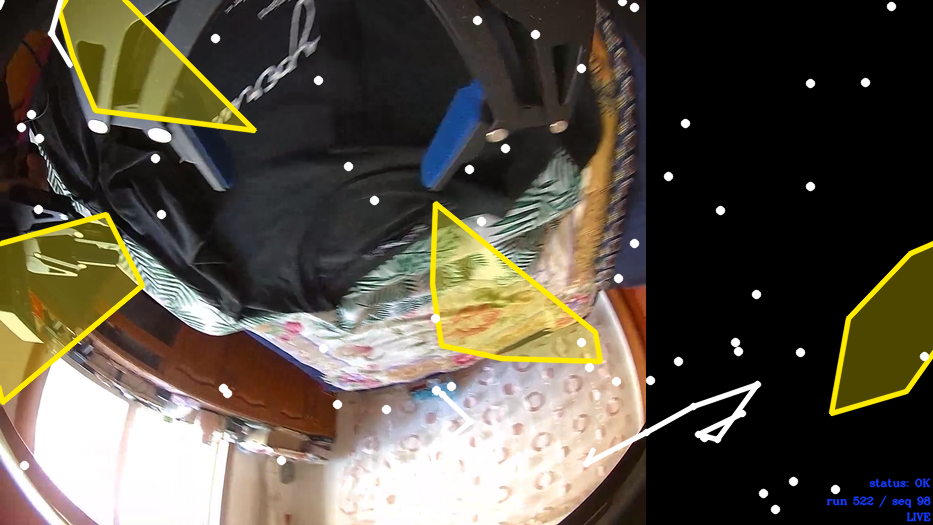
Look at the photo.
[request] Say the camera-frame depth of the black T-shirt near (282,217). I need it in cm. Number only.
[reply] 19.4
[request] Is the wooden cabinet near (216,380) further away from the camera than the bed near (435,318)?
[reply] Yes.
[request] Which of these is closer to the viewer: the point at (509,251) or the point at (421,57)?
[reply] point at (421,57)
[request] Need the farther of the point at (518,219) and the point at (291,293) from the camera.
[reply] point at (291,293)
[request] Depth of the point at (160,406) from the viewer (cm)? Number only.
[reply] 101.6
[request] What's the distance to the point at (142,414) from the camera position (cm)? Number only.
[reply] 94.8
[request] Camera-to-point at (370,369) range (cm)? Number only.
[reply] 102.7
